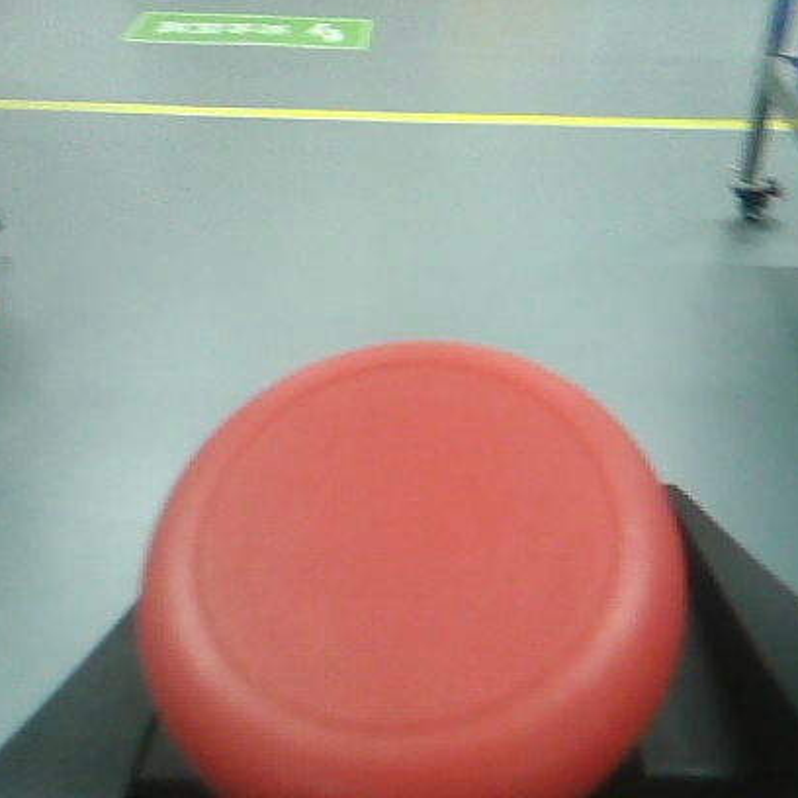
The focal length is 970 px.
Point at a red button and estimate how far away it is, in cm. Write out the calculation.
Location: (413, 593)
Opposite edges: (147, 570), (683, 570)
Apparent size = 683 - 147 = 536 px
Real size: about 4.4 cm
Distance = focal length * real size / apparent size = 970 * 4.4 / 536 = 8.0 cm
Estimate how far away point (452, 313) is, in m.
1.963
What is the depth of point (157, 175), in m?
2.416
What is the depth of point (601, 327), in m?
1.934
